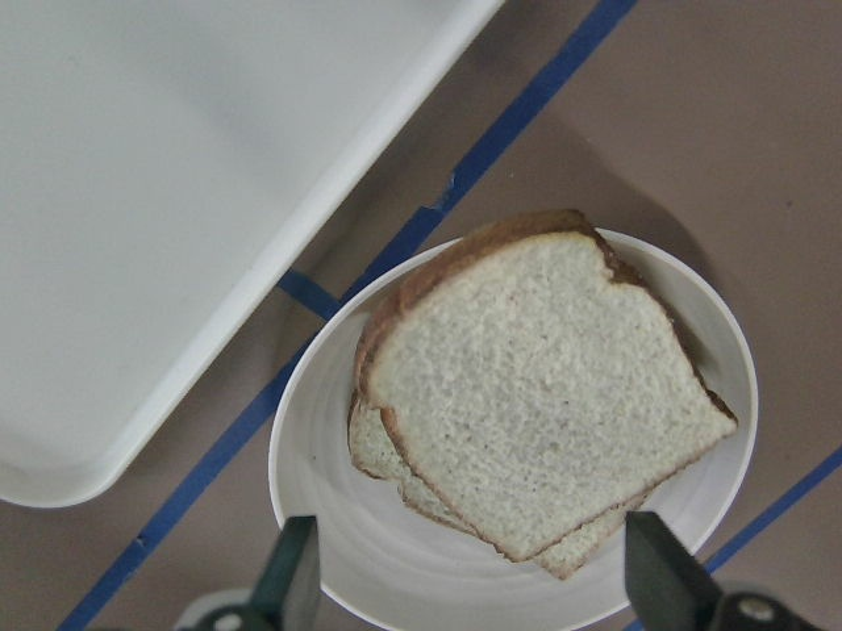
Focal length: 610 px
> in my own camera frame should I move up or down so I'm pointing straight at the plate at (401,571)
down
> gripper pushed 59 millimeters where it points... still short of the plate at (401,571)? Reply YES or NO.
YES
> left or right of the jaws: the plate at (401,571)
left
